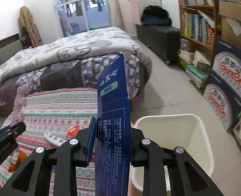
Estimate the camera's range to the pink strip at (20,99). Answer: About 16 cm.
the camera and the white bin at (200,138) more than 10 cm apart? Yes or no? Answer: Yes.
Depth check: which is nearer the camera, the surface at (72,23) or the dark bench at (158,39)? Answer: The dark bench at (158,39).
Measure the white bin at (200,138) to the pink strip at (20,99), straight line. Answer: About 49 cm.
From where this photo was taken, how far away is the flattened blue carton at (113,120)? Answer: About 9 cm.
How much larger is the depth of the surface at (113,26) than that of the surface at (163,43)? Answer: About 96 cm.
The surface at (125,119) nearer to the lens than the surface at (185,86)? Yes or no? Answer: Yes.
